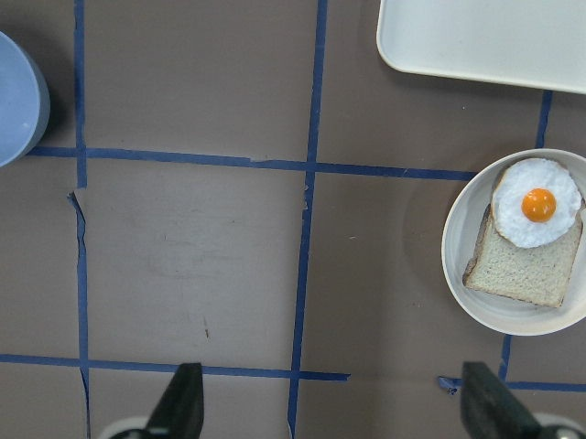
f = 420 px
Query: my fingertips and the fried egg: how far apart? [centimetres]
Result: ~35.8 centimeters
Query: How far does the hand need to go straight ahead to be even with the plate at 509,315? [centimetres]
Result: ~29.7 centimeters
Query: What direction, left or right, puts the gripper in line with the blue bowl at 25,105?
Result: left
